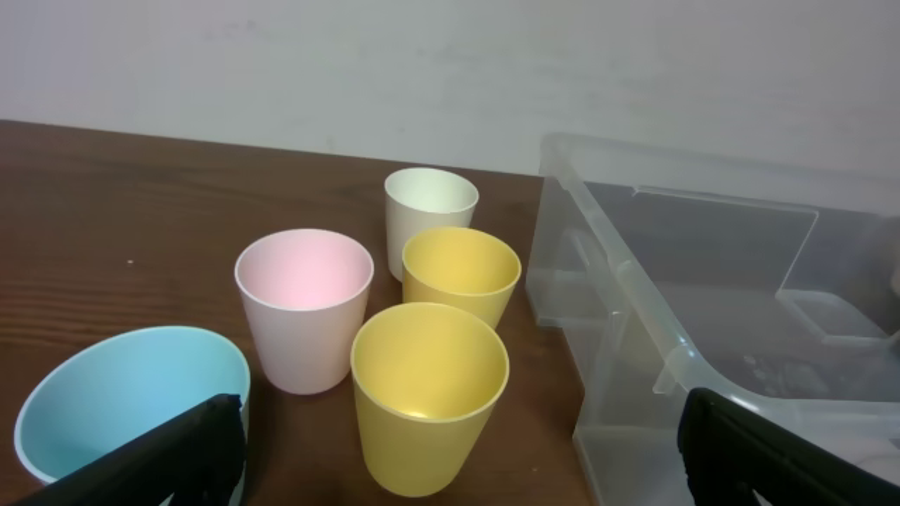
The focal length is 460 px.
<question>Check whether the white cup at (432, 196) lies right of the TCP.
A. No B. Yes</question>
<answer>A</answer>
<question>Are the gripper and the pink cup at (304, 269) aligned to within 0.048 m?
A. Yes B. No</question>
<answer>B</answer>
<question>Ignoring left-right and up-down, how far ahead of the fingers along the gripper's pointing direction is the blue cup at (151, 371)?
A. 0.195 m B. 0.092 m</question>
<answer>B</answer>
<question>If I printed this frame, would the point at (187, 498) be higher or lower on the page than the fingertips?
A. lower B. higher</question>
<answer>A</answer>
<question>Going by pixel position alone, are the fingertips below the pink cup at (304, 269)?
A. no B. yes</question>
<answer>B</answer>
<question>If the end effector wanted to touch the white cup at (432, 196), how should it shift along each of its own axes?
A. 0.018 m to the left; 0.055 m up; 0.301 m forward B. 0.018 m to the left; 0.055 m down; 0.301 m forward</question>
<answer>B</answer>
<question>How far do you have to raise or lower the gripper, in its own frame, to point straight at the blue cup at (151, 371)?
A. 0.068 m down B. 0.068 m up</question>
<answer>A</answer>
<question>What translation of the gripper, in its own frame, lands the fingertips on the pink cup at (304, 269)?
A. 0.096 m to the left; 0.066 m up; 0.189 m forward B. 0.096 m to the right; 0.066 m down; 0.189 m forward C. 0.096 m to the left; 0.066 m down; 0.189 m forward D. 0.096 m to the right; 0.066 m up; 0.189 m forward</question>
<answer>C</answer>
